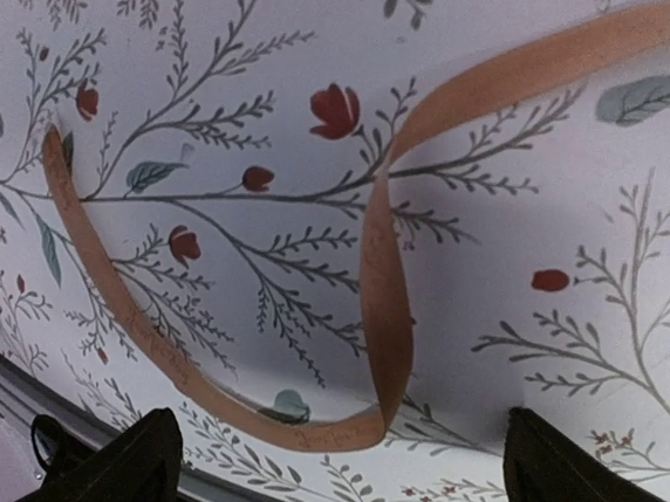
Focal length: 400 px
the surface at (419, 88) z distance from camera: 7cm
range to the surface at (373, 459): 12cm
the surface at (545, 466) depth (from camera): 6cm
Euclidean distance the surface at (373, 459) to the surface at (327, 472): 2cm
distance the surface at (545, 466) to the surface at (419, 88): 8cm
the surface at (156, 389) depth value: 14cm
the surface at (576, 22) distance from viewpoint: 6cm
